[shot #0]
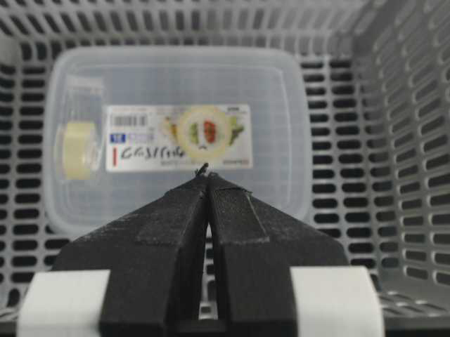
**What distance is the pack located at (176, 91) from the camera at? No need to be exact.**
363 mm.

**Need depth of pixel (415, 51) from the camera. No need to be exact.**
360 mm.

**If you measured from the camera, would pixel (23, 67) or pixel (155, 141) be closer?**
Pixel (155, 141).

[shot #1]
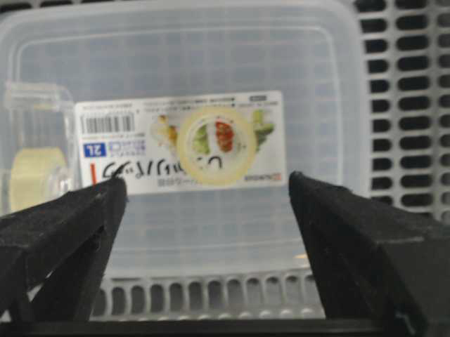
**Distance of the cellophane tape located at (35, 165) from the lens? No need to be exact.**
219 mm.

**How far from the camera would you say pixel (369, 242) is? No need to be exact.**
96 mm.

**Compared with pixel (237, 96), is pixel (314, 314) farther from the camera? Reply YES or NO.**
YES.

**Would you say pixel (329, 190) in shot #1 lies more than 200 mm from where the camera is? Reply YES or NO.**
NO.

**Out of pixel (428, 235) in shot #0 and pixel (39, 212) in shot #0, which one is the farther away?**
Pixel (39, 212) in shot #0.

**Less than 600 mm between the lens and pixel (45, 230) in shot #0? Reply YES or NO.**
YES.

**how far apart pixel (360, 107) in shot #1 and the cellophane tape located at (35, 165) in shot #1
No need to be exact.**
173 mm.

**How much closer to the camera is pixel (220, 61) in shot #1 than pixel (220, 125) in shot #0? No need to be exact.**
113 mm.

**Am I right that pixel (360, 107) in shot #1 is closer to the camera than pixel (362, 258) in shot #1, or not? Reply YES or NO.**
NO.

